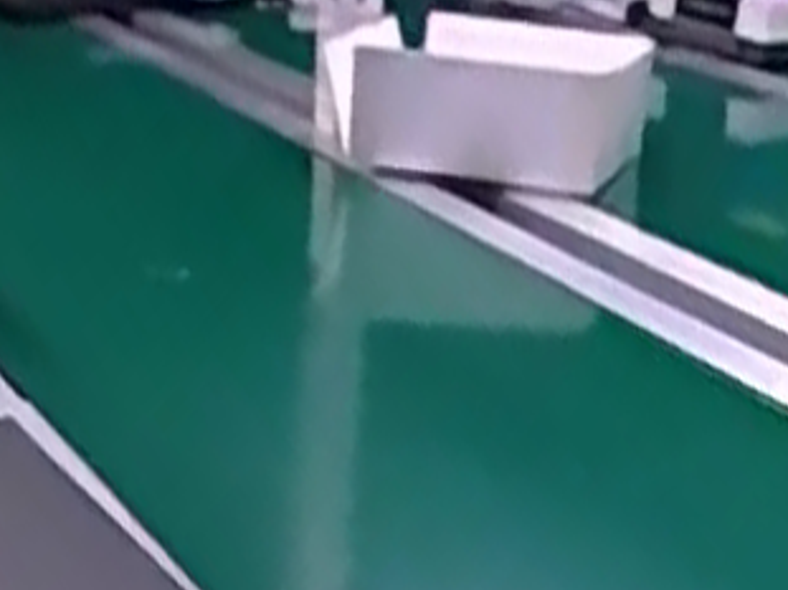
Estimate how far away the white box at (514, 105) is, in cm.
154.0
